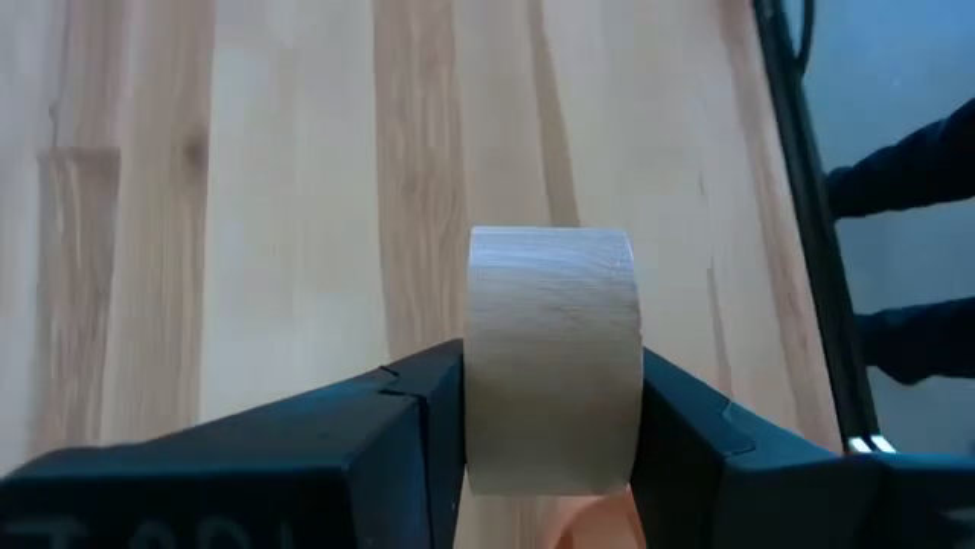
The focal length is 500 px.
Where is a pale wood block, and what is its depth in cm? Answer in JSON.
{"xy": [552, 357], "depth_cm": 8.5}
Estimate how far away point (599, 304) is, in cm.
8.7
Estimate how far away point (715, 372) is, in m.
0.26
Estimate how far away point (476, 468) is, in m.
0.09
